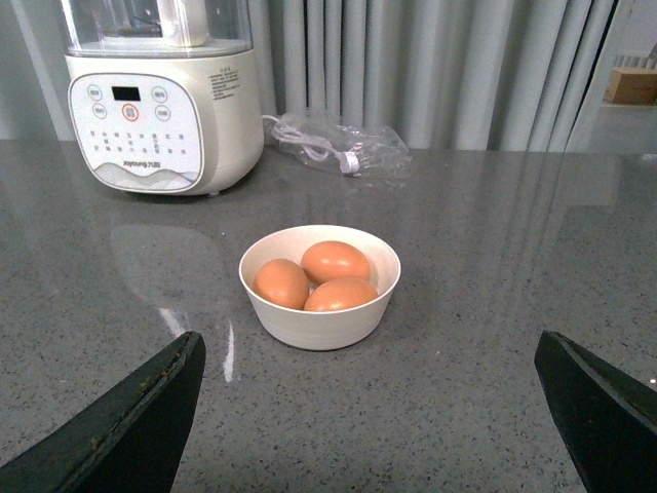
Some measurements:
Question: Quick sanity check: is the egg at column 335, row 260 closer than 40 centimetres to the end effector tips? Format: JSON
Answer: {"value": true}

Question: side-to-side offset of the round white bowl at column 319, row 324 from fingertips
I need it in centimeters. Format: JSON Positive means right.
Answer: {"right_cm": -1.5}

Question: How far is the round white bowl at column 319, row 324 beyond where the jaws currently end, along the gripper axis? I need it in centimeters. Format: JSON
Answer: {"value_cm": 12.9}

